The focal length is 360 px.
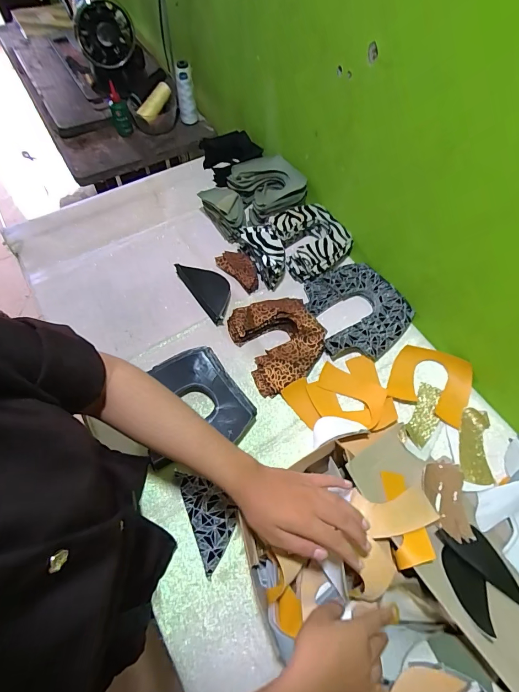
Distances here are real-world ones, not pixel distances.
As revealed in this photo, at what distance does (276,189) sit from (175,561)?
76.1cm

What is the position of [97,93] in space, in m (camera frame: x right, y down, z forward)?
(-0.466, -0.725, 1.033)

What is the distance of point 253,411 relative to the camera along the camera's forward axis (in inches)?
23.04

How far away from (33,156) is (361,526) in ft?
8.711

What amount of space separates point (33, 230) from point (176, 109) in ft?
1.631

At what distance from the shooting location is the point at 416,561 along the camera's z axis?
421mm

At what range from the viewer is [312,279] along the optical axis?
721mm

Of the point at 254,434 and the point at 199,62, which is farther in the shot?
the point at 199,62

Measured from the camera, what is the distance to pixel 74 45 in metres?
1.143

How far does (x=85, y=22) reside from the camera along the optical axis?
89.0cm

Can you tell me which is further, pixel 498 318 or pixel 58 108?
pixel 58 108

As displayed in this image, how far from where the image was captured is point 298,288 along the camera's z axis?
2.389ft

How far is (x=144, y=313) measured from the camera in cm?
70.3

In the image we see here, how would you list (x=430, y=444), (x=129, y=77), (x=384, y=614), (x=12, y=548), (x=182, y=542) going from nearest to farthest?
(x=12, y=548) < (x=384, y=614) < (x=182, y=542) < (x=430, y=444) < (x=129, y=77)

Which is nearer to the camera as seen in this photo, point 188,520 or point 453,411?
point 188,520

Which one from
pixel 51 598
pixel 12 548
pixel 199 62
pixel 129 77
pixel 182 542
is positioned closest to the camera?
pixel 12 548

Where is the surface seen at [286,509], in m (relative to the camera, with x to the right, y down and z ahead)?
(0.028, 0.170, 0.374)

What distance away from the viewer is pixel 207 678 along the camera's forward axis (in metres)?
0.449

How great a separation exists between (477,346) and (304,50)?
71.3 centimetres

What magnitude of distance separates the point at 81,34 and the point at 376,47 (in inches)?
31.82

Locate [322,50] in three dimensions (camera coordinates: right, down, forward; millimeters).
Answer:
(133, -627, 765)

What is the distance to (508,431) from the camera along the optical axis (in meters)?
0.593

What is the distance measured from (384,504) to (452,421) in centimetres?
23.5
